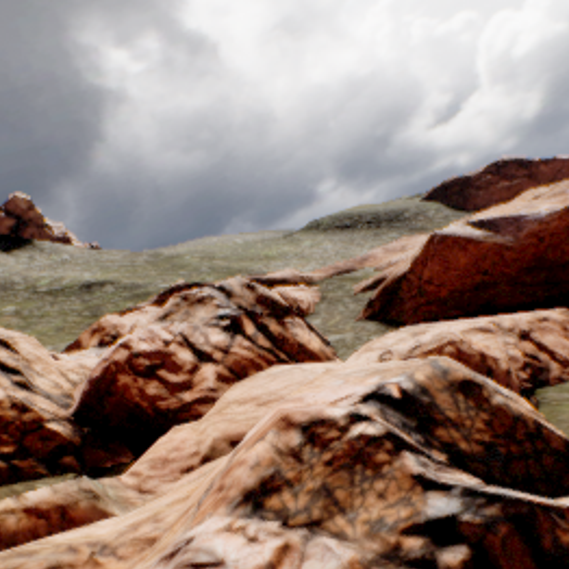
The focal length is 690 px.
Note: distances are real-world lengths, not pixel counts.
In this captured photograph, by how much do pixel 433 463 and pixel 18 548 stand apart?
13.0 m

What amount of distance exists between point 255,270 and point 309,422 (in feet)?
188

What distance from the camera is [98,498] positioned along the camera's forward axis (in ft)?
73.5

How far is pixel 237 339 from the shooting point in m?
35.2

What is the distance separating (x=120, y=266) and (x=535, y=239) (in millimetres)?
50775

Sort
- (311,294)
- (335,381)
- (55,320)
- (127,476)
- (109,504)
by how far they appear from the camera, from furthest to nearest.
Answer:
(55,320) > (311,294) > (127,476) > (109,504) > (335,381)

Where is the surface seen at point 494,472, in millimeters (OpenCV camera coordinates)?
(4437, 4033, 14397)

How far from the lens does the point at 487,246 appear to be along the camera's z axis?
144ft

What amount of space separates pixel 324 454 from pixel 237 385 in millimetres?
19172

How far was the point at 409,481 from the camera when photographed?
40.2 feet

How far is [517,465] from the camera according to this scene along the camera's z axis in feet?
48.4

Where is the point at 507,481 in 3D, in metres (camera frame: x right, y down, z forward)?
(4.72, 4.22, 14.40)

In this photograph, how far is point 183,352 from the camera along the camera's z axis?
110ft

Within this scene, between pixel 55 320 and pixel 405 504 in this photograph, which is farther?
pixel 55 320

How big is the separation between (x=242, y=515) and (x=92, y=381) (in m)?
19.9

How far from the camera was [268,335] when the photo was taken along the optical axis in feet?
120

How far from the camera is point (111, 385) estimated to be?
30.8m

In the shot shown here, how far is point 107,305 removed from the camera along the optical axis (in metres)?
64.3

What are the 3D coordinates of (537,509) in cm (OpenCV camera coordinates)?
(443, 396, 1178)

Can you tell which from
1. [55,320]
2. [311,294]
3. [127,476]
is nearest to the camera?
[127,476]

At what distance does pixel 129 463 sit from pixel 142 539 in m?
13.3

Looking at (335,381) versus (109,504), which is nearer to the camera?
(335,381)

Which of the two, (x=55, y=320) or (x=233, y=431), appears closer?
(x=233, y=431)
